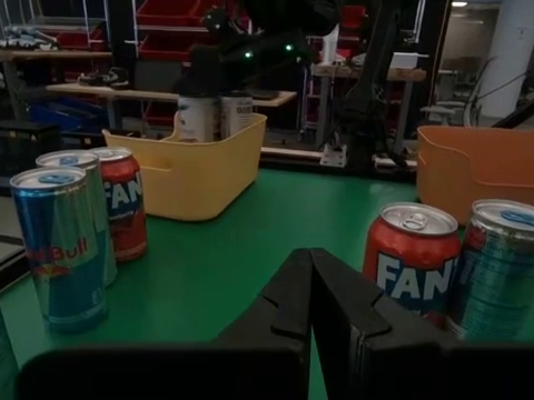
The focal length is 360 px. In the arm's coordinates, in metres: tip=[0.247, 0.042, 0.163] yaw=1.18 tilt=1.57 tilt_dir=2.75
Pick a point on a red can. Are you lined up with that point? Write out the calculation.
Red can: at (412, 253)
Going straight down, the gripper lands: below the picture
Gap right in the picture ≈ 0.088 m
Gap up in the picture ≈ 0.122 m
Picture right, in the arm's axes = (cos(yaw), sin(yaw)) = (cos(1.18), sin(1.18)) = (0.381, 0.925)
Picture up, in the arm's axes = (-sin(yaw), cos(yaw)) = (-0.925, 0.381)
Move = gap right * picture right + gap up * picture up = 0.088 * (0.381, 0.925) + 0.122 * (-0.925, 0.381) = (-0.079, 0.128) m
Target = tip + move = (0.247, 0.042) + (-0.079, 0.128) = (0.168, 0.170) m
Length of the move = sqrt((-0.079)^2 + 0.128^2) = 0.150 m
Lined up (within 0.02 m)? 0.150 >= 0.02, so no
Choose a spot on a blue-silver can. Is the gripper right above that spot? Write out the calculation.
Blue-silver can: at (63, 242)
Going straight down, the gripper lands: below the picture
Gap right in the picture ≈ -0.169 m
Gap up in the picture ≈ 0.155 m
Picture right, in the arm's axes = (cos(yaw), sin(yaw)) = (cos(1.18), sin(1.18)) = (0.381, 0.925)
Picture up, in the arm's axes = (-sin(yaw), cos(yaw)) = (-0.925, 0.381)
Move = gap right * picture right + gap up * picture up = -0.169 * (0.381, 0.925) + 0.155 * (-0.925, 0.381) = (-0.208, -0.097) m
Target = tip + move = (0.247, 0.042) + (-0.208, -0.097) = (0.039, -0.055) m
Length of the move = sqrt((-0.208)^2 + (-0.097)^2) = 0.230 m
Lined up (within 0.02 m)? 0.230 >= 0.02, so no
